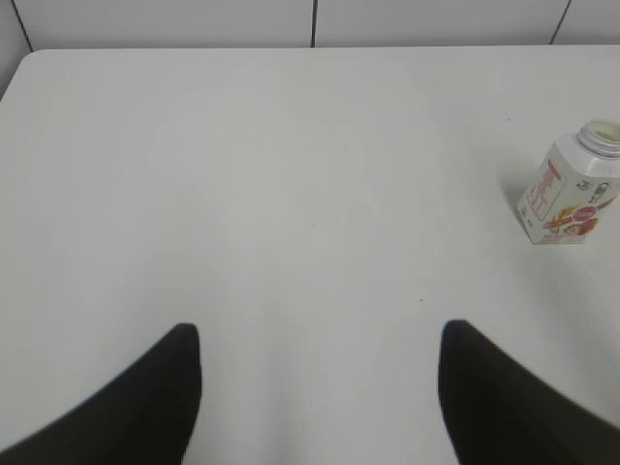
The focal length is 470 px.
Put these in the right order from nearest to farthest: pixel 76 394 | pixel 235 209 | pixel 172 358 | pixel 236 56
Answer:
pixel 172 358 < pixel 76 394 < pixel 235 209 < pixel 236 56

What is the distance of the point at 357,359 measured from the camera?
32.5 cm

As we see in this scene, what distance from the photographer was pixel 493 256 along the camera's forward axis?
394mm

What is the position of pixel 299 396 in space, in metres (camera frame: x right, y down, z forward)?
(-0.008, 0.114, 0.306)

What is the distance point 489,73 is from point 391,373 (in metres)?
0.432

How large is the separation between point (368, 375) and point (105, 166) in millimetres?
307

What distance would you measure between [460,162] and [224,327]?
0.285 m

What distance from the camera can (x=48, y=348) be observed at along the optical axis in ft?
1.055

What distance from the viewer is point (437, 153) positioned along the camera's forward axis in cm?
48.4

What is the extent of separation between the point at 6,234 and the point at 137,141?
0.145 m

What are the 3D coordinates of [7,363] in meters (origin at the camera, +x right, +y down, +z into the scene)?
(-0.199, 0.094, 0.313)

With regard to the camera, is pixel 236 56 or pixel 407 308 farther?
pixel 236 56

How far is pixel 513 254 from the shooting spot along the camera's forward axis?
15.60 inches

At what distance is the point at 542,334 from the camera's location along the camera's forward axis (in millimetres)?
345

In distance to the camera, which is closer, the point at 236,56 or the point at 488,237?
the point at 488,237

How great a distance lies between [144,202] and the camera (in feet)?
1.369

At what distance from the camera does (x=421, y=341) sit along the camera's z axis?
337mm

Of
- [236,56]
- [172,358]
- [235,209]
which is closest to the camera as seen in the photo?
[172,358]

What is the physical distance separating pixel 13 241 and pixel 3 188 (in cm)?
6.9

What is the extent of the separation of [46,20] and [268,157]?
34.8cm

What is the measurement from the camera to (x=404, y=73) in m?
0.588

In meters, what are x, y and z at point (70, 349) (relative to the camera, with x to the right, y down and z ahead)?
(-0.163, 0.087, 0.322)
